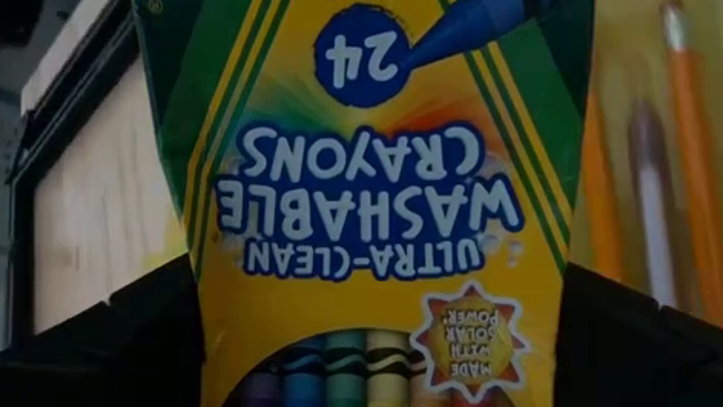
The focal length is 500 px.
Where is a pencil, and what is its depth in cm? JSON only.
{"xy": [711, 255], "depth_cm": 14.4}
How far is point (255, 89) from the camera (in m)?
0.09
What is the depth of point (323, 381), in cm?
9.0
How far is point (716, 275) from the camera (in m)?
0.14
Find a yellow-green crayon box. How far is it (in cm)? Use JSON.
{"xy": [369, 86], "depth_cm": 8.5}
